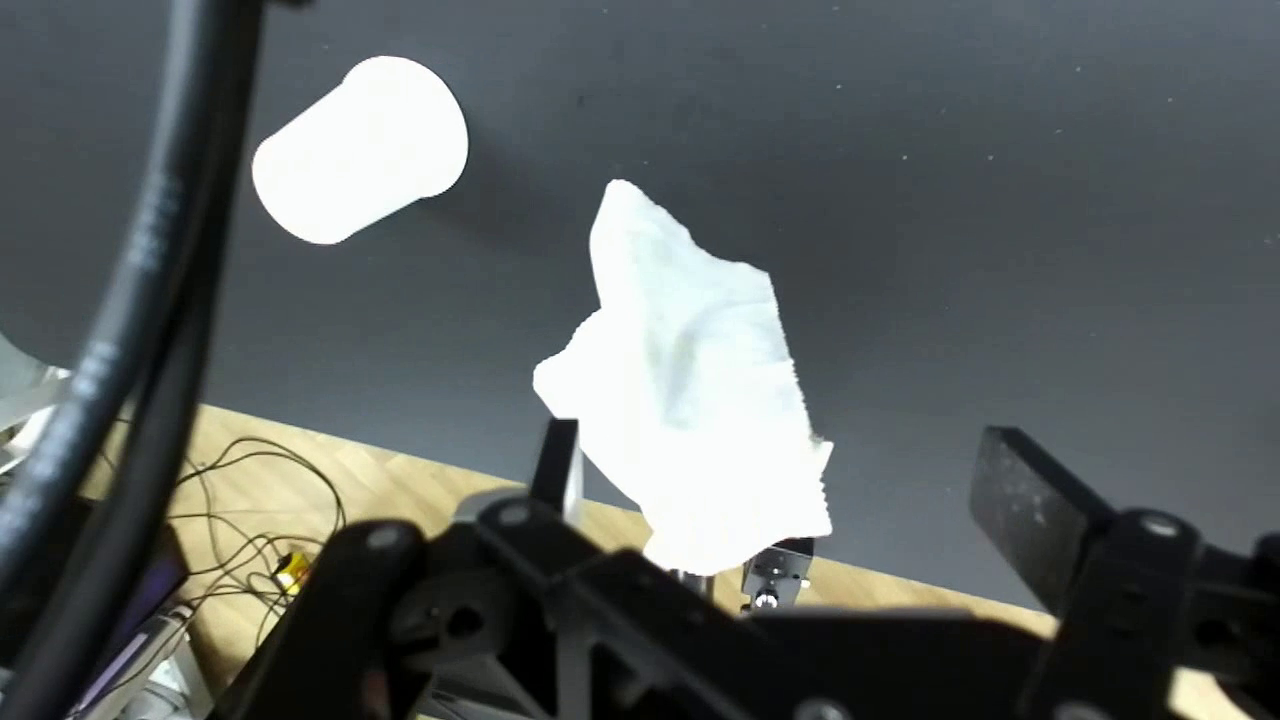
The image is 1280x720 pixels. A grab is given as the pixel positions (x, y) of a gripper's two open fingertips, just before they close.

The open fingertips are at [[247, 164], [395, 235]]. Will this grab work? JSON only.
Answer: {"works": true}

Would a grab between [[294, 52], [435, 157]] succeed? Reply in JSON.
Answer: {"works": false, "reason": "misses"}

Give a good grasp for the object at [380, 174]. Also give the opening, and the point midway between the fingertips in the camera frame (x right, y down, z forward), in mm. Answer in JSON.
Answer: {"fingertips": [[255, 124], [389, 226]], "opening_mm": 85, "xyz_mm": [-175, -103, 402]}

